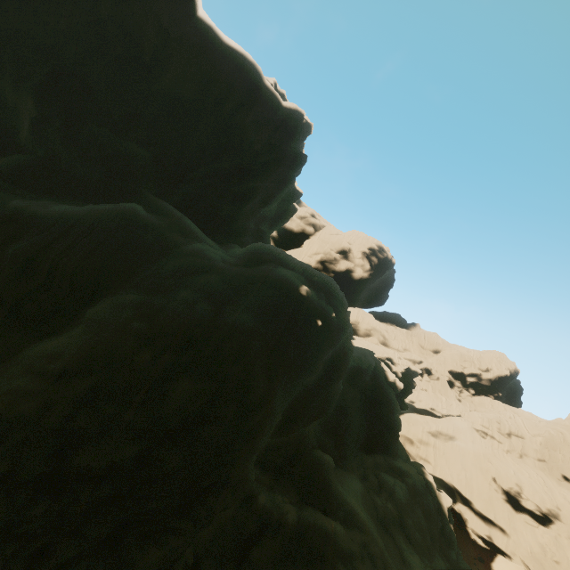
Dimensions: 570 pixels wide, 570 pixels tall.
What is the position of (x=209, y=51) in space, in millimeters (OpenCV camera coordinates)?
(-6742, -20944, 25531)

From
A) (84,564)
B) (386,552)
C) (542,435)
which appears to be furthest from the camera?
(542,435)

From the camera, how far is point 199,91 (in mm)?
25969

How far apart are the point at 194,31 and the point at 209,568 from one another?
3872 cm

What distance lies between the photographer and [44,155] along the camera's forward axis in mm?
21578

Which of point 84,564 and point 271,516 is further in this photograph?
point 271,516

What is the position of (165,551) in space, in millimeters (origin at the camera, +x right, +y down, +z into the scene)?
(-5346, 11904, 12719)

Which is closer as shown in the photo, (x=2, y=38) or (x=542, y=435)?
(x=2, y=38)

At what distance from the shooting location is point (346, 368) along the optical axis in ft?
72.5

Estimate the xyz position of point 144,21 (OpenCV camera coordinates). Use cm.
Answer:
(-1097, -2058, 2228)

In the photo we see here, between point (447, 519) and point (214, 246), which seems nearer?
point (214, 246)

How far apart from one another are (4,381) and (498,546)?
57.3m

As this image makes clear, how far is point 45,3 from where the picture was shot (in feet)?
61.1

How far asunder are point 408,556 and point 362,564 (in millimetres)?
5660

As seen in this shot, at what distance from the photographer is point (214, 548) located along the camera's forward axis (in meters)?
16.2

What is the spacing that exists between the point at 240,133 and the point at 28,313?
22659 millimetres

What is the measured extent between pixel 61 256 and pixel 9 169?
902 centimetres

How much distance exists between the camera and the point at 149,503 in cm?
1251

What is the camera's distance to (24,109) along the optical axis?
20.8m

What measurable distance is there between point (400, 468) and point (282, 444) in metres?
14.4

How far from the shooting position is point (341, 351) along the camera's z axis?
22.2 metres

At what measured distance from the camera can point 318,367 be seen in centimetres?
1711

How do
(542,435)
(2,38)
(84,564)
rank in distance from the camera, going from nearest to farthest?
(84,564) → (2,38) → (542,435)
